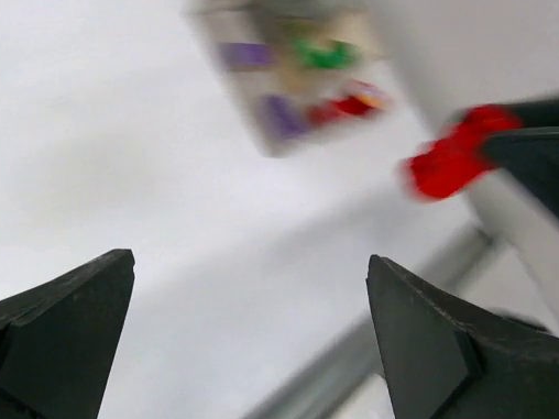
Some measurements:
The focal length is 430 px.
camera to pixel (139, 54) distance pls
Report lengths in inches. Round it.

Approximately 20 inches.

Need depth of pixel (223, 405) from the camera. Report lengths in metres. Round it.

Roughly 0.44 metres from the viewpoint.

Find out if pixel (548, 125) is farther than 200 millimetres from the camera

yes

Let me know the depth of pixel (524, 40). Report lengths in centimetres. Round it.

I'd say 66 centimetres.

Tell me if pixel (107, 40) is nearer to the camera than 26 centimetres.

no

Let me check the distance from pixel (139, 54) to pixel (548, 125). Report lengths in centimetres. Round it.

Estimated: 43 centimetres.

